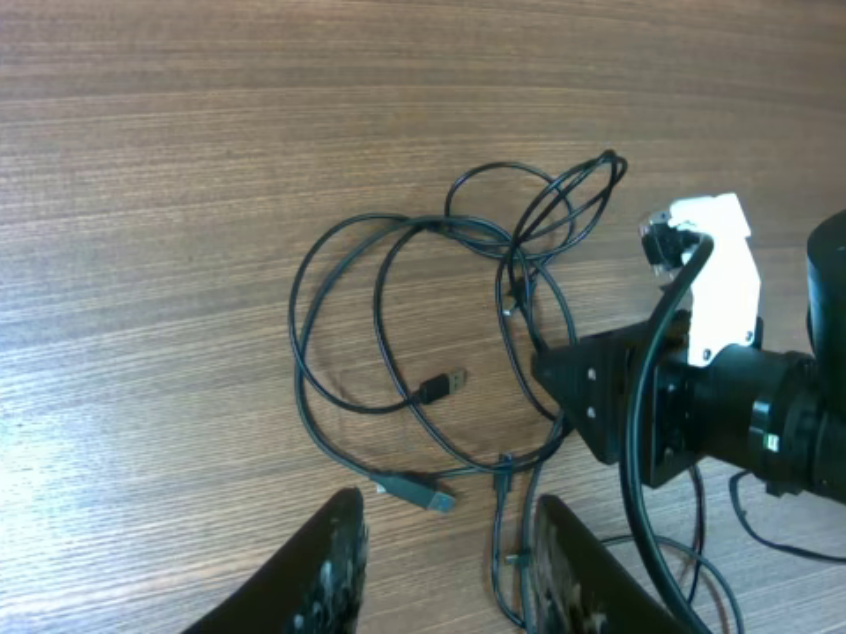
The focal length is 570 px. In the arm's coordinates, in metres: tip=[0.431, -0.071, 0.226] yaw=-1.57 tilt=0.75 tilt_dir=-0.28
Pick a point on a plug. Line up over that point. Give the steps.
Plug: pixel (416, 490)
Spot straight below the gripper: (344, 484)
Error right in the image ≈ 0.040 m
Error up in the image ≈ -0.003 m
Image right, in the arm's axes = (cos(yaw), sin(yaw)) = (cos(-1.57), sin(-1.57)) = (0.001, -1.000)
Image up, in the arm's axes = (-sin(yaw), cos(yaw)) = (1.000, 0.001)
Move = error right × image right + error up × image up = 0.040 × (0.001, -1.000) + (-0.003) × (1.000, 0.001) = (-0.003, -0.040) m
Target = tip + move = (0.431, -0.071) + (-0.003, -0.040) = (0.428, -0.111) m
Distance to move = √((-0.003)² + (-0.040)²) = 0.040 m
Lined up to begin with (within 0.02 m)? 0.040 ≥ 0.02, so no
